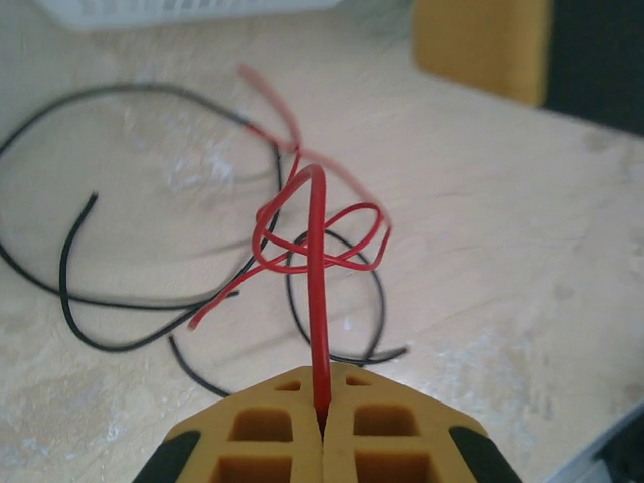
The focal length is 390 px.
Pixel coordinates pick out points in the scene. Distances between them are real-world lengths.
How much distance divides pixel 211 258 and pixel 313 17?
196 mm

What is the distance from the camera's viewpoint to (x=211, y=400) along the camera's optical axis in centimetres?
23.1

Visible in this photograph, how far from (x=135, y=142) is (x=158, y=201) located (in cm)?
3.9

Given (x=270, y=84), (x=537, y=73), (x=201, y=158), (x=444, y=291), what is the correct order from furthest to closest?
(x=444, y=291) → (x=270, y=84) → (x=201, y=158) → (x=537, y=73)

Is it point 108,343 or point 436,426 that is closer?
point 436,426

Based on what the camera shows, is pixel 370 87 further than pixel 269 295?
Yes

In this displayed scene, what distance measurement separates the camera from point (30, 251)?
0.688ft

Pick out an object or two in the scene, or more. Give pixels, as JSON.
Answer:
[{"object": "red cable", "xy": [317, 252]}, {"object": "black cable", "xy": [64, 292]}]

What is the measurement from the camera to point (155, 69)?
9.71 inches

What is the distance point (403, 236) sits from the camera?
294 mm

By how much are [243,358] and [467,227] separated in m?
0.201

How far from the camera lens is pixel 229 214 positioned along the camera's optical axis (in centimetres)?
25.0

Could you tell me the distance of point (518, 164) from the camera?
0.347m

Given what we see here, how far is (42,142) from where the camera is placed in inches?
8.62

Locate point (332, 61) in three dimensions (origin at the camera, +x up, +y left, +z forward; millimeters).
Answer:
(133, -11, 294)

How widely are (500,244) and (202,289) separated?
0.789 ft

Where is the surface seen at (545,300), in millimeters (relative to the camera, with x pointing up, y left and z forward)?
(-53, -196, 335)

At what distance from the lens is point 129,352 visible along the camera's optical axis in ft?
0.719
